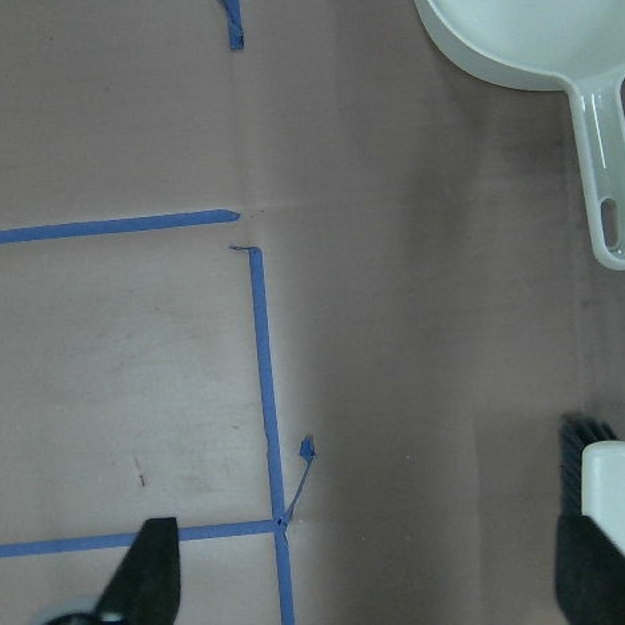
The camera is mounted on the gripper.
The white brush handle at (609,461) appears at a camera distance of 16.1 in.
The lateral shift required before the jaws line up with the white brush handle at (609,461) is 6.9 in to the right.
